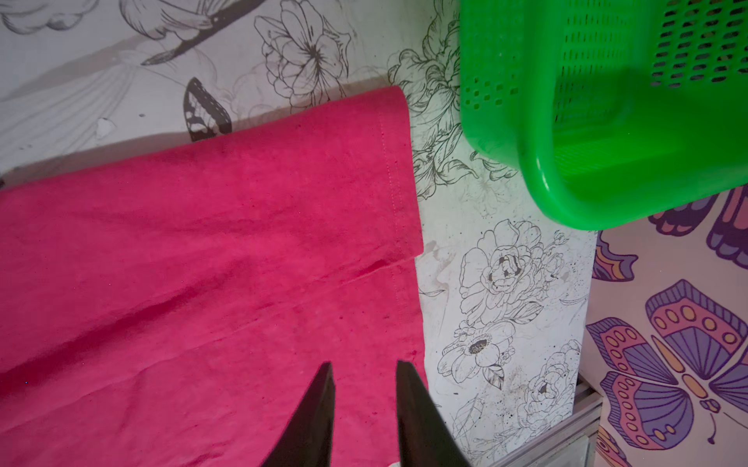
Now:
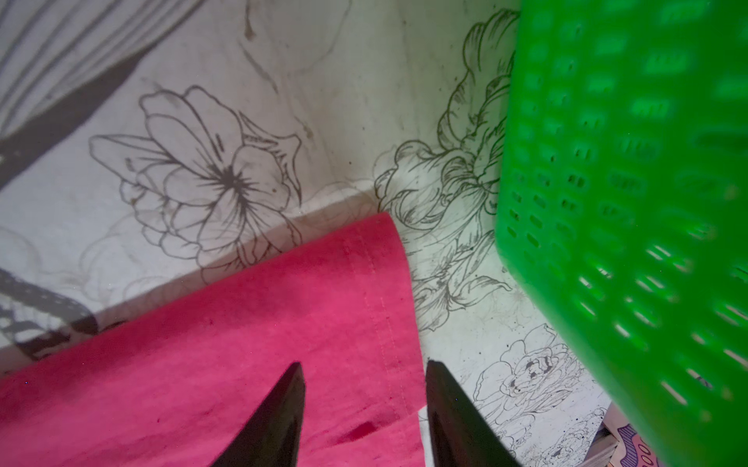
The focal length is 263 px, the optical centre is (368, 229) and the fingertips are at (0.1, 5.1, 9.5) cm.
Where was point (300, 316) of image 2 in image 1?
[342, 148]
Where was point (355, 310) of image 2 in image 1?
[376, 150]
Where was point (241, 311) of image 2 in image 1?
[310, 132]
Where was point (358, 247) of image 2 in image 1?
[379, 103]
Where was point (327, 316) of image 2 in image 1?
[358, 154]
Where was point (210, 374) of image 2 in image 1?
[287, 179]
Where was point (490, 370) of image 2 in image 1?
[470, 255]
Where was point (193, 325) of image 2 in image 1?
[285, 134]
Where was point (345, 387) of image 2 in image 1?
[367, 223]
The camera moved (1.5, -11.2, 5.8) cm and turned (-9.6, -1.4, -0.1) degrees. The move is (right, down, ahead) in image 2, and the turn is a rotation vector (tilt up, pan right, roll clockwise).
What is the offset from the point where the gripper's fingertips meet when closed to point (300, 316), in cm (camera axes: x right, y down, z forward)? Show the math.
Same point in image 1: (342, 148)
Lens distortion: small
With the camera's turn undone = (342, 148) rotated by (9.6, 1.4, 0.1) degrees = (347, 97)
Parallax in y = 97 - 316 = -219 px
Pixels from centre = 97 - 229 = -132 px
Depth = (focal length * move down - pixels from centre * move ahead) / parallax = (263 * (-11.2) - (-132) * 5.8) / (-219) = (-2945.6 - (-765.6)) / (-219) = -2180 / (-219) = 10.0 cm
Right of the camera ~ -2.6 cm
Down from the camera ~ 3.1 cm
From the fingertips = (right, down, depth) - fingertips = (-2.6, 3.1, 10.0) - (0.1, 5.1, 9.5) = (-2.7, -2.0, 0.5) cm
Would closing now pinch that exact spot? maybe
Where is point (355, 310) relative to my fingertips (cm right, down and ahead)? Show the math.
Same point in image 1: (376, 150)
Lens distortion: small
With the camera's turn undone = (376, 150) rotated by (9.6, 1.4, 0.1) degrees = (383, 99)
Parallax in y = 99 - 310 = -211 px
Pixels from centre = 99 - 229 = -130 px
Depth = (focal length * move down - pixels from centre * move ahead) / parallax = (263 * (-11.2) - (-130) * 5.8) / (-211) = (-2945.6 - (-754)) / (-211) = -2191.6 / (-211) = 10.4 cm
Right of the camera ~ -0.5 cm
Down from the camera ~ 3.0 cm
From the fingertips = (right, down, depth) - fingertips = (-0.5, 3.0, 10.4) - (0.1, 5.1, 9.5) = (-0.6, -2.1, 0.9) cm
Would closing now pinch that exact spot? no
